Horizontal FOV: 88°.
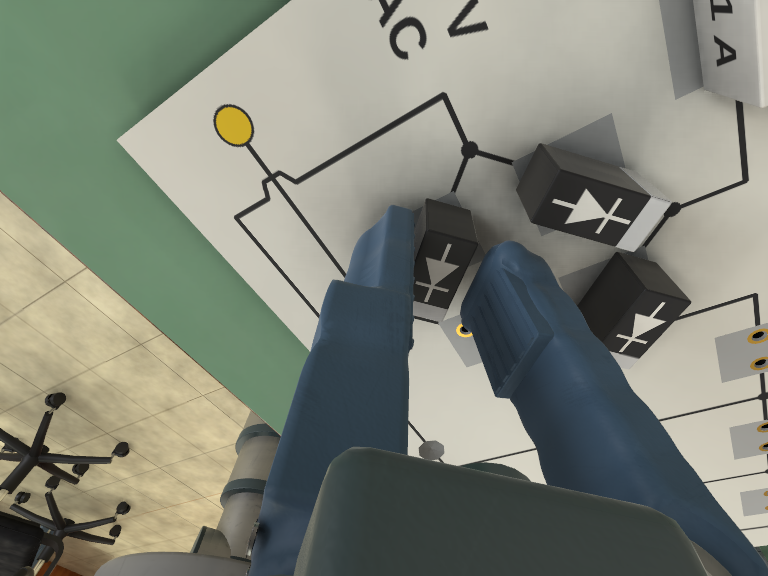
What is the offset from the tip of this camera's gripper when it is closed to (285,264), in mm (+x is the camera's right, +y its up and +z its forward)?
(-50, -5, 22)

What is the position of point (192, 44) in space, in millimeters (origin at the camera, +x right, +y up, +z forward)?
(-69, 88, 143)

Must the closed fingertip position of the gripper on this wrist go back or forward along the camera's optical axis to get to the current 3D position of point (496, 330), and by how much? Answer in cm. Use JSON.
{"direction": "back", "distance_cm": 2.6}

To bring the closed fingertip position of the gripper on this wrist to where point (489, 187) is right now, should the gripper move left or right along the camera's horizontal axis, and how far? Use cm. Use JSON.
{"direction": "right", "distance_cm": 3.1}

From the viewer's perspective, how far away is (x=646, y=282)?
14.0 cm

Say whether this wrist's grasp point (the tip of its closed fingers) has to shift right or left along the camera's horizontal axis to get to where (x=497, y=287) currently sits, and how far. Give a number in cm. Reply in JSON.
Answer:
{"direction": "right", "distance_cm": 2.9}

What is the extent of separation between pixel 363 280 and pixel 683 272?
13.5 centimetres

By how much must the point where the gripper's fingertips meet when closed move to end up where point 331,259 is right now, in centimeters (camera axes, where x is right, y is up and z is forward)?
(-3.0, -0.3, 1.9)

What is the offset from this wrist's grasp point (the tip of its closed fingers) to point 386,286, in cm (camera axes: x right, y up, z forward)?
(-0.7, -1.5, -5.0)

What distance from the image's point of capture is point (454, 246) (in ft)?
0.43

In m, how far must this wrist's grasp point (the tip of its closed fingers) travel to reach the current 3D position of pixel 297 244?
0.05

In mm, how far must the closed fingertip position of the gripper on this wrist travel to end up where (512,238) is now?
44

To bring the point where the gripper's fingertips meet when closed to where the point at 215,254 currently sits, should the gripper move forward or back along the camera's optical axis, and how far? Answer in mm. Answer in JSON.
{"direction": "forward", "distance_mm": 46}

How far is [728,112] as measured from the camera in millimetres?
125

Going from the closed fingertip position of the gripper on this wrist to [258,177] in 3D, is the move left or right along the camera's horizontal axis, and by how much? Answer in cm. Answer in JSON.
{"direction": "left", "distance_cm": 5.5}

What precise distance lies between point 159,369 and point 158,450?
579 mm

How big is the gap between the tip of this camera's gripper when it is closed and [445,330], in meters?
0.06

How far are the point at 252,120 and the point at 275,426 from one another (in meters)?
0.21

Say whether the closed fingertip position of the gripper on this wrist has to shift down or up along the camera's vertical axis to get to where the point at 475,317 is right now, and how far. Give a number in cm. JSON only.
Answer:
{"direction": "down", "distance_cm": 2.5}

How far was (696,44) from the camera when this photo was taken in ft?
0.38
